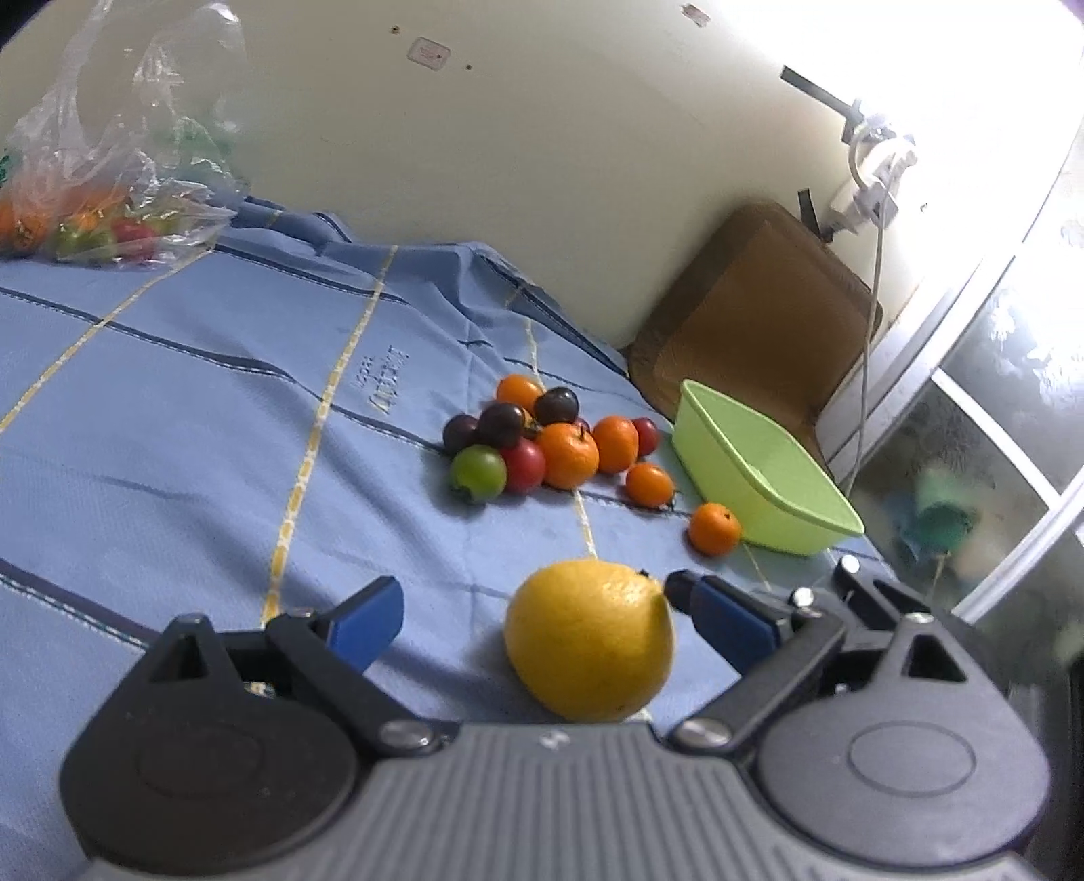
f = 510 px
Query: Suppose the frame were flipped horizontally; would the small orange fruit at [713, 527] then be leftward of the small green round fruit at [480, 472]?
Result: yes
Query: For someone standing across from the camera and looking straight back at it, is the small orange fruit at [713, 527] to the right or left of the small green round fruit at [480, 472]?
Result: left
